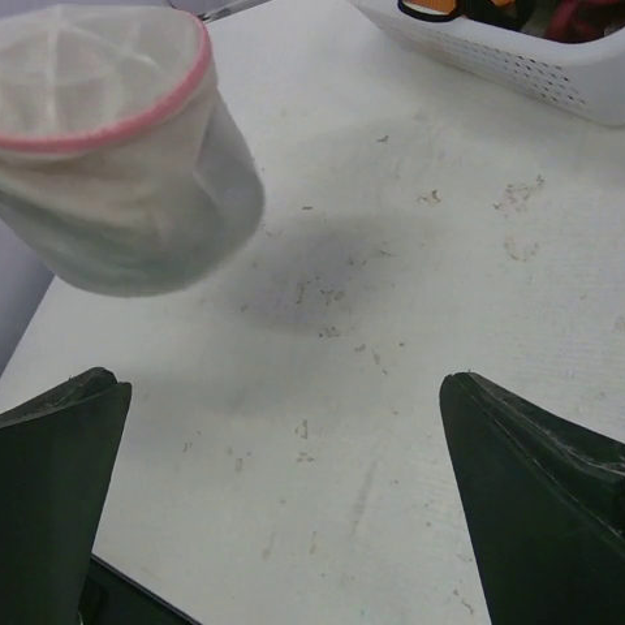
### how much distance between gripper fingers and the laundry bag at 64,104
218mm

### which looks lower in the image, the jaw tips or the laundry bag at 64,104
the jaw tips

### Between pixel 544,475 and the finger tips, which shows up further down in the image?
pixel 544,475

